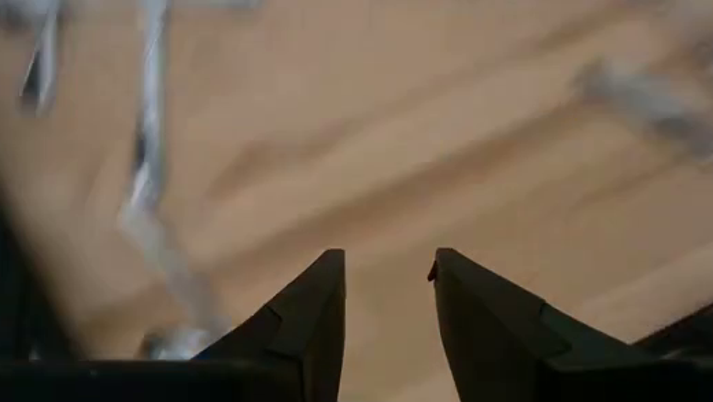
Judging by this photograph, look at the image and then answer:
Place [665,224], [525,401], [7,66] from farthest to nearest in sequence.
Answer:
[665,224], [7,66], [525,401]

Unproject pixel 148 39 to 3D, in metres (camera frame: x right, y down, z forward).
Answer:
(-0.134, -0.104, 0.279)

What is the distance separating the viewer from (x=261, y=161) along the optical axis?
295 millimetres

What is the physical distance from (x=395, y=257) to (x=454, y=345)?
218mm

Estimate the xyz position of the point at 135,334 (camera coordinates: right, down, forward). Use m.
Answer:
(-0.148, 0.089, 0.292)

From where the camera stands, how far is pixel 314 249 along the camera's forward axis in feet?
0.994

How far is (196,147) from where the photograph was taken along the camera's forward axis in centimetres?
28.9

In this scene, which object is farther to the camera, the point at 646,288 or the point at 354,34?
the point at 646,288

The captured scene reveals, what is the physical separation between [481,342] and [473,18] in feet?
0.913

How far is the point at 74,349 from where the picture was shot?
287mm

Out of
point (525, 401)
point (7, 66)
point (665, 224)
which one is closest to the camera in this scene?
point (525, 401)

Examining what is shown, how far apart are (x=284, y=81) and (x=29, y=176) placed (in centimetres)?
17.5

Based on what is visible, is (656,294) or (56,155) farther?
(656,294)

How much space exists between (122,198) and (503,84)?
269 mm

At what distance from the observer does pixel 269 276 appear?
0.300 m

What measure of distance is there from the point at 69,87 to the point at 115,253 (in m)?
0.111

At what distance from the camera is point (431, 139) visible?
0.308 meters

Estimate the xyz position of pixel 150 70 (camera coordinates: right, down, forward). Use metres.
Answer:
(-0.133, -0.084, 0.280)

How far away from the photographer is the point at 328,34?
0.294m

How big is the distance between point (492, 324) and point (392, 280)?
0.789 feet

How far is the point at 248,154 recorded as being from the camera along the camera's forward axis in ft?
0.963

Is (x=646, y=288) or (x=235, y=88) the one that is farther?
(x=646, y=288)

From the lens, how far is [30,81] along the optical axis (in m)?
0.273
